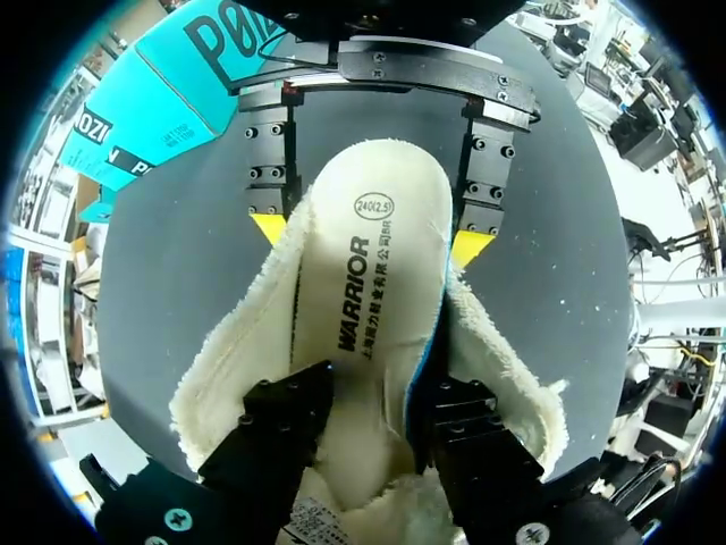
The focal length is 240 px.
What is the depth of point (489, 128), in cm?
7.6
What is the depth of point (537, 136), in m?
0.146
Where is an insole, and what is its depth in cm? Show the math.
Location: (374, 261)
Endpoints: (296, 313), (431, 334)
Size in the image = sqrt((431 - 296)^2 + (334 - 313)^2) = 137 px
True size: about 5.6 cm
Depth = focal length * true size / size in the image = 240 * 5.6 / 137 = 9.8 cm
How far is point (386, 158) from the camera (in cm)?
9.2
